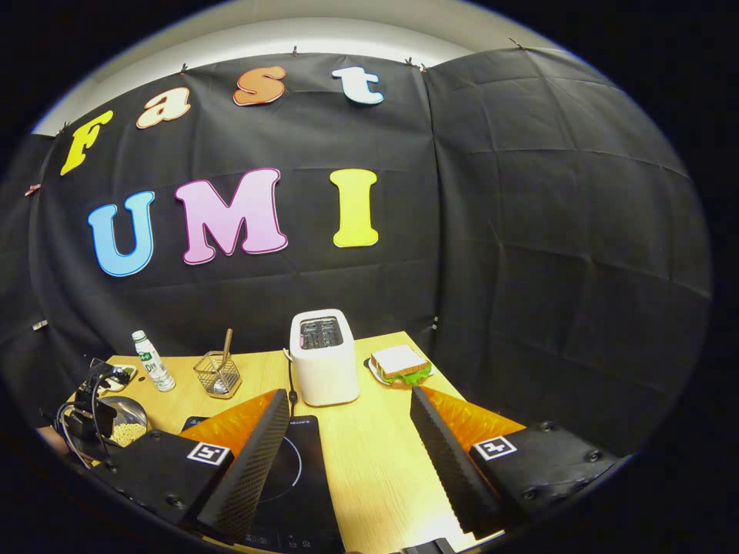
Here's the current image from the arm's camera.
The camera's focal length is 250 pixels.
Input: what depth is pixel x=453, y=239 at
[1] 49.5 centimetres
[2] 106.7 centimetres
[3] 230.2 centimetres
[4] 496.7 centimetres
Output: 2
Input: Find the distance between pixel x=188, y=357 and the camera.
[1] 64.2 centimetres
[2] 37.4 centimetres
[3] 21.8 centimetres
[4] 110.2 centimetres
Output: 1
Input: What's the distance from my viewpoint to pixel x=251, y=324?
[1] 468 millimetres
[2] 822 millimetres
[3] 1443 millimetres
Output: 2
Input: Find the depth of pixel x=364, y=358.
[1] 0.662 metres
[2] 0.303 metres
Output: 1
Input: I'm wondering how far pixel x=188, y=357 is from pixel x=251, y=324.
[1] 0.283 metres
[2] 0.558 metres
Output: 1
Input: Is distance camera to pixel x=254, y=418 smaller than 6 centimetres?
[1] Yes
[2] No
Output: 2
